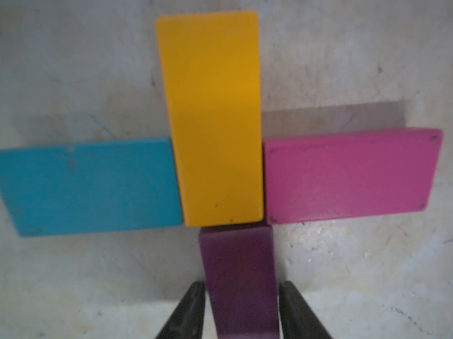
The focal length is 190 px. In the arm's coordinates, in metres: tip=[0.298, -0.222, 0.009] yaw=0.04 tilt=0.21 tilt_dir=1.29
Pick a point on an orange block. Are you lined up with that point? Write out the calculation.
Orange block: pixel (211, 117)
Spot straight below the gripper: (236, 284)
Offset right in the picture ≈ -0.008 m
Offset up in the picture ≈ 0.074 m
Picture right, in the arm's axes = (cos(yaw), sin(yaw)) = (cos(0.04), sin(0.04)) = (0.999, 0.040)
Picture up, in the arm's axes = (-sin(yaw), cos(yaw)) = (-0.040, 0.999)
Move = offset right × picture right + offset up × picture up = -0.008 × (0.999, 0.040) + 0.074 × (-0.040, 0.999) = (-0.011, 0.074) m
Goal = tip + move = (0.298, -0.222) + (-0.011, 0.074) = (0.287, -0.148) m
Distance to move = √((-0.011)² + 0.074²) = 0.075 m
Lined up (within 0.02 m)? 0.075 ≥ 0.02, so no
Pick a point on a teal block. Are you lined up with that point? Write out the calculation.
Teal block: pixel (82, 188)
Spot straight below the gripper: (236, 284)
Offset right in the picture ≈ -0.051 m
Offset up in the picture ≈ 0.055 m
Picture right, in the arm's axes = (cos(yaw), sin(yaw)) = (cos(0.04), sin(0.04)) = (0.999, 0.040)
Picture up, in the arm's axes = (-sin(yaw), cos(yaw)) = (-0.040, 0.999)
Move = offset right × picture right + offset up × picture up = -0.051 × (0.999, 0.040) + 0.055 × (-0.040, 0.999) = (-0.053, 0.053) m
Goal = tip + move = (0.298, -0.222) + (-0.053, 0.053) = (0.245, -0.169) m
Distance to move = √((-0.053)² + 0.053²) = 0.075 m
Lined up (within 0.02 m)? 0.075 ≥ 0.02, so no
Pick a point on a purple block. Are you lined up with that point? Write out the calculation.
Purple block: pixel (238, 258)
Spot straight below the gripper: (236, 284)
Offset right in the picture ≈ 0.000 m
Offset up in the picture ≈ 0.027 m
Picture right, in the arm's axes = (cos(yaw), sin(yaw)) = (cos(0.04), sin(0.04)) = (0.999, 0.040)
Picture up, in the arm's axes = (-sin(yaw), cos(yaw)) = (-0.040, 0.999)
Move = offset right × picture right + offset up × picture up = 0.000 × (0.999, 0.040) + 0.027 × (-0.040, 0.999) = (-0.001, 0.027) m
Goal = tip + move = (0.298, -0.222) + (-0.001, 0.027) = (0.297, -0.195) m
Distance to move = √((-0.001)² + 0.027²) = 0.027 m
Lined up (within 0.02 m)? 0.027 ≥ 0.02, so no
